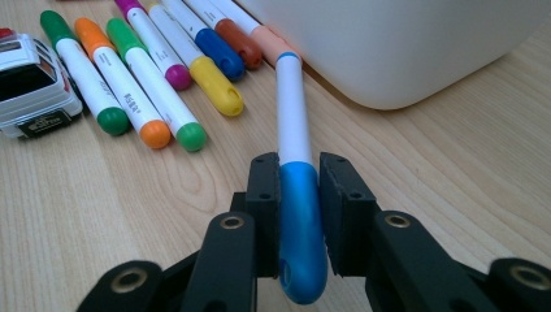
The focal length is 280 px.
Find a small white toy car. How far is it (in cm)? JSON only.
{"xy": [30, 89], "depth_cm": 14.3}
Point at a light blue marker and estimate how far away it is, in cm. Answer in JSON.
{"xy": [294, 122], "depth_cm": 13.1}
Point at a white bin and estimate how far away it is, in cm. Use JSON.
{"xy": [402, 44], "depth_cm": 13.1}
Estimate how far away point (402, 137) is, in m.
0.166
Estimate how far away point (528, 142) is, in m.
0.166
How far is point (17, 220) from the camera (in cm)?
13.0
